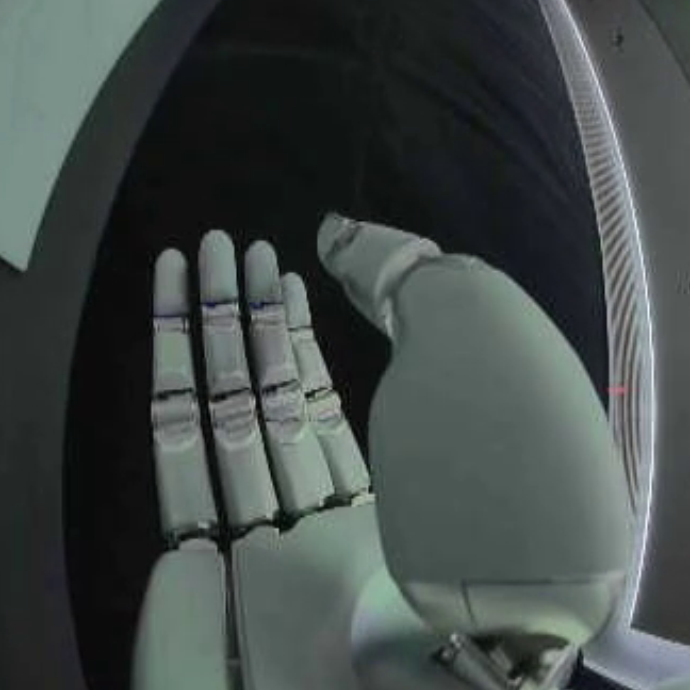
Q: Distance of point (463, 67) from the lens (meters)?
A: 0.882 m.
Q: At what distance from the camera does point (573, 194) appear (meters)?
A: 1.116 m.
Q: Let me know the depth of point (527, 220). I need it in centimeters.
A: 92.3 cm.
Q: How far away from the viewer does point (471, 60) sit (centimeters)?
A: 91.0 cm.
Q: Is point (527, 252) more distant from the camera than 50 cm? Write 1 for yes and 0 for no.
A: 1
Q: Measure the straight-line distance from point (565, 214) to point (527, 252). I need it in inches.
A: 18.4 in.
